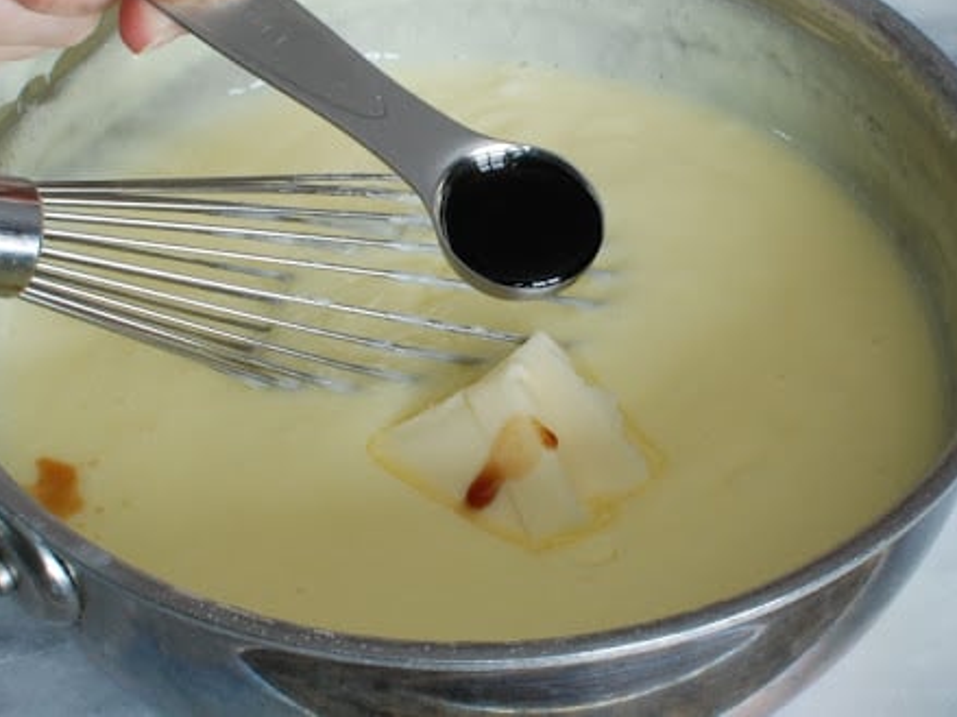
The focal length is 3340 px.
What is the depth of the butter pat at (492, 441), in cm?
53.1
